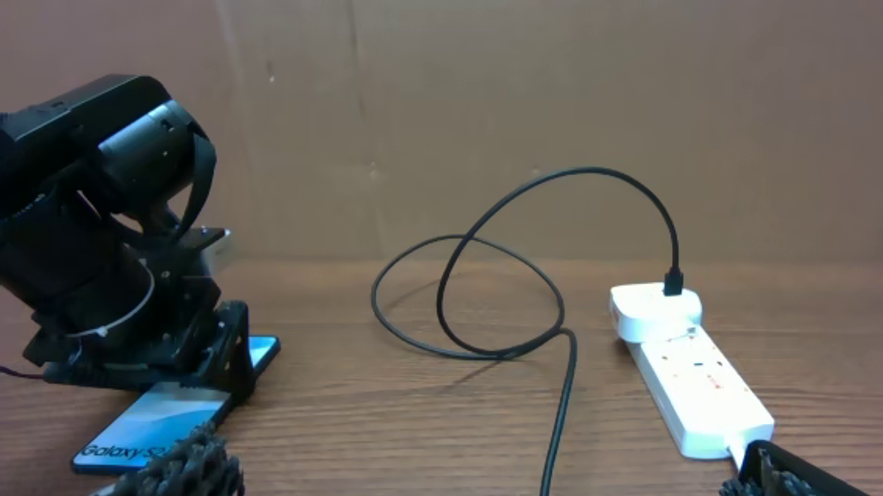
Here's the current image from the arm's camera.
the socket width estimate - 0.065 m.
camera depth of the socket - 0.373 m.
